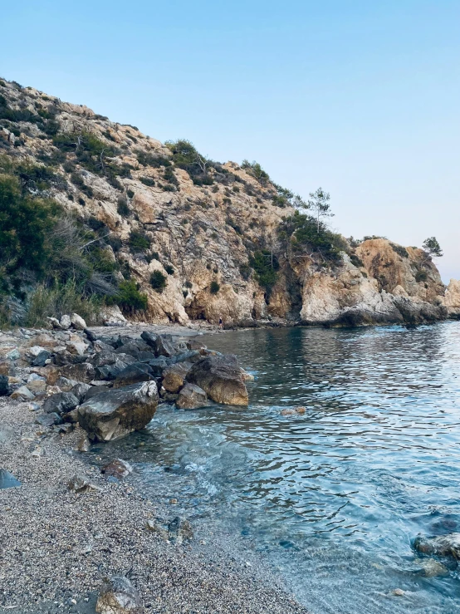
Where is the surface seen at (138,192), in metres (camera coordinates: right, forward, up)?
(-12.36, 55.16, 15.44)

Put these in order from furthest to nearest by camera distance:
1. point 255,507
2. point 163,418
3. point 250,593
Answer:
point 163,418 → point 255,507 → point 250,593

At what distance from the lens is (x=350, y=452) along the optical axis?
9.27 m

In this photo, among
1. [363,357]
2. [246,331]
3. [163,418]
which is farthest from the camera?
[246,331]

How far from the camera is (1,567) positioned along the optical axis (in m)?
4.38

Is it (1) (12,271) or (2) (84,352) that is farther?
(1) (12,271)

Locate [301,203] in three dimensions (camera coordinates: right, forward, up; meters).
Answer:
(12.20, 69.50, 17.48)

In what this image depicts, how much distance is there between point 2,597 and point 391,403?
12537 mm

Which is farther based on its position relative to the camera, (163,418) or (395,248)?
(395,248)

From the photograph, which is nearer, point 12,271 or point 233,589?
point 233,589

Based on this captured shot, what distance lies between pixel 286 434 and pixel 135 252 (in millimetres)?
41347

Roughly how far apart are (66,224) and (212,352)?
61.6ft

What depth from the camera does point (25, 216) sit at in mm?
26125

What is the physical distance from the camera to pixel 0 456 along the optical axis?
8.05m

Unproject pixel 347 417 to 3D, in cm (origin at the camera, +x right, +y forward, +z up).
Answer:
(351, 1223, -330)

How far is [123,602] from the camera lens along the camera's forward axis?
3900 millimetres

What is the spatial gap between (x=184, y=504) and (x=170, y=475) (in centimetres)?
132

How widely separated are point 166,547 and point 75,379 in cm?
1090

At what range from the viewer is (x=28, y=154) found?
48156 mm

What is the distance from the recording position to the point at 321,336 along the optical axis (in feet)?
130

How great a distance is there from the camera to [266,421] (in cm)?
1177

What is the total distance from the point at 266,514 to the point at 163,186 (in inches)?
2328

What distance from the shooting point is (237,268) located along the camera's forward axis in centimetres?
5975
